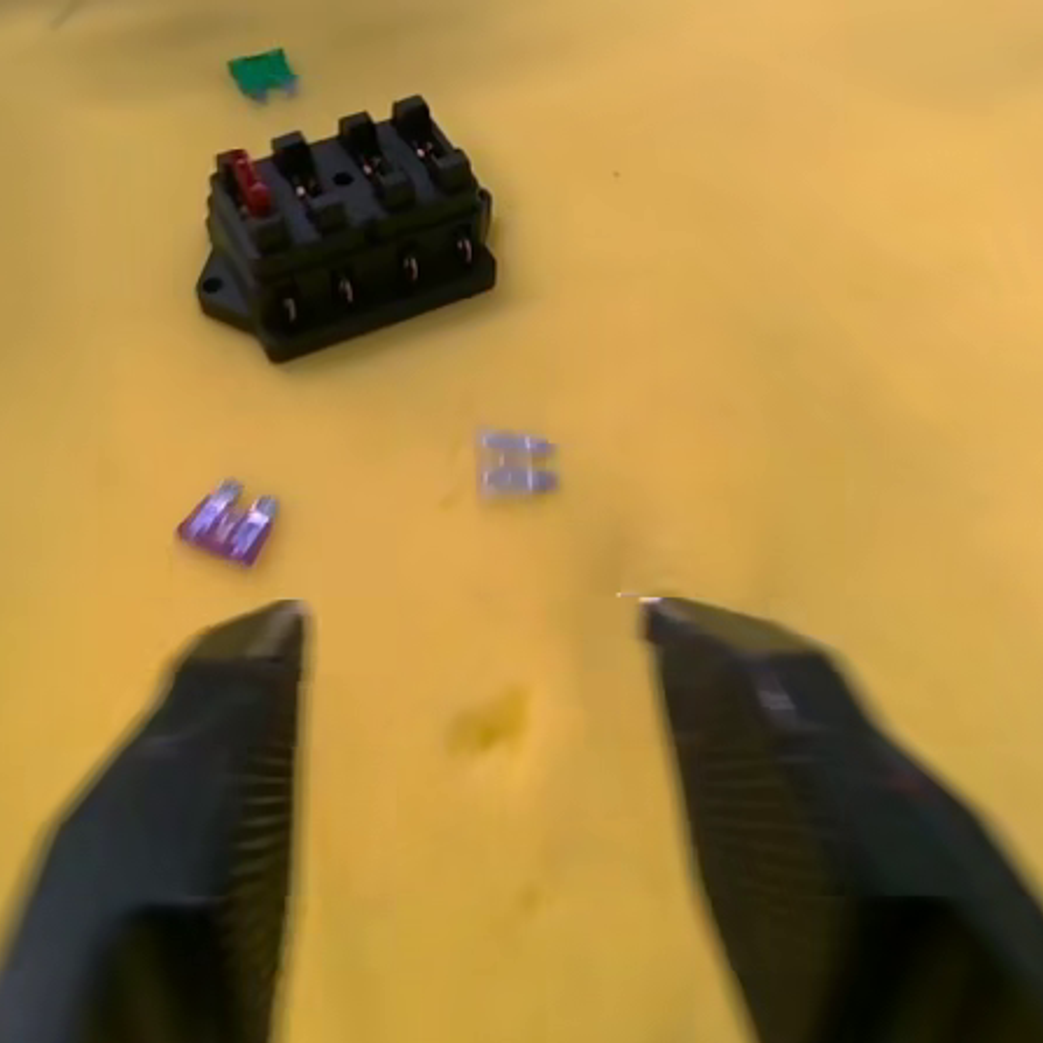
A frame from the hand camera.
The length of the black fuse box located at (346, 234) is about 7.4 centimeters.
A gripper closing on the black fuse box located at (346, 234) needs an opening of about 4.8 centimeters.
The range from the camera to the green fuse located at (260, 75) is 28.0 centimeters.
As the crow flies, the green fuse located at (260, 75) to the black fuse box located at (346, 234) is 10.3 centimeters.
